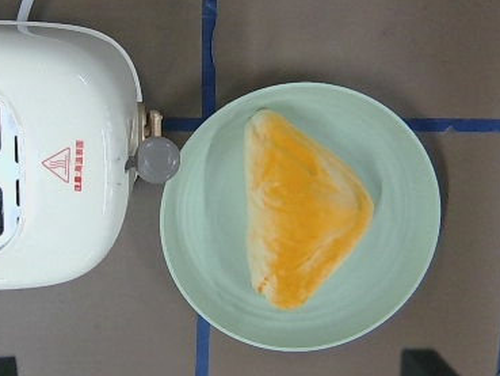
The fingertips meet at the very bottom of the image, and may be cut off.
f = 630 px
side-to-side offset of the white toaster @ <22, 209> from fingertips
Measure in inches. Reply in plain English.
The off-center distance of the white toaster @ <22, 209> from the gripper centerline is 3.1 in to the left.
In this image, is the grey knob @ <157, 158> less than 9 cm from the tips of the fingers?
no
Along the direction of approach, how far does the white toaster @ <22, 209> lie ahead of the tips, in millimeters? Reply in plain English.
Projected onto the approach axis, the distance from the fingertips to the white toaster @ <22, 209> comes to 145 mm.
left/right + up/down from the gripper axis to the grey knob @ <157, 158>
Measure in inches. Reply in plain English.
Aligning the claw with the grey knob @ <157, 158> in the end effector's frame takes 0.5 in to the left and 1.2 in up.
